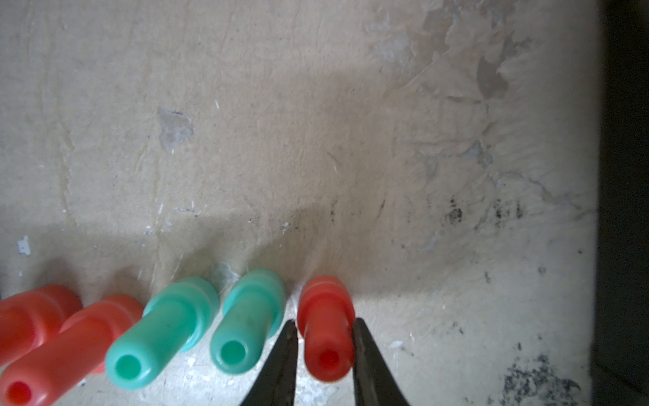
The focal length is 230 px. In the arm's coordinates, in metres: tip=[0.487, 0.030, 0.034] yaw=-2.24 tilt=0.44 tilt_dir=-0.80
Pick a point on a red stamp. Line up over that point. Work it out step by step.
Red stamp: at (326, 326)
Where the gripper would land: (324, 332)
Error right in the picture ≈ 0.000 m
Error up in the picture ≈ 0.008 m
Picture right, in the arm's axes = (cos(yaw), sin(yaw)) = (cos(-2.24), sin(-2.24)) = (-0.620, -0.784)
Picture up, in the arm's axes = (-sin(yaw), cos(yaw)) = (0.784, -0.620)
Move = error right × picture right + error up × picture up = 0.000 × (-0.620, -0.784) + 0.008 × (0.784, -0.620) = (0.006, -0.005) m
Target = tip + move = (0.487, 0.030) + (0.006, -0.005) = (0.493, 0.025) m
Distance to move = √(0.006² + (-0.005)²) = 0.008 m
Lined up to begin with (within 0.02 m)? 0.008 < 0.02, so yes
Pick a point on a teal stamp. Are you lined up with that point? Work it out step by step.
Teal stamp: at (246, 323)
Where the gripper would land: (324, 332)
Error right in the picture ≈ -0.028 m
Error up in the picture ≈ 0.011 m
Picture right, in the arm's axes = (cos(yaw), sin(yaw)) = (cos(-2.24), sin(-2.24)) = (-0.620, -0.784)
Picture up, in the arm's axes = (-sin(yaw), cos(yaw)) = (0.784, -0.620)
Move = error right × picture right + error up × picture up = -0.028 × (-0.620, -0.784) + 0.011 × (0.784, -0.620) = (0.026, 0.015) m
Target = tip + move = (0.487, 0.030) + (0.026, 0.015) = (0.513, 0.045) m
Distance to move = √(0.026² + 0.015²) = 0.030 m
Lined up (within 0.02 m)? 0.030 ≥ 0.02, so no
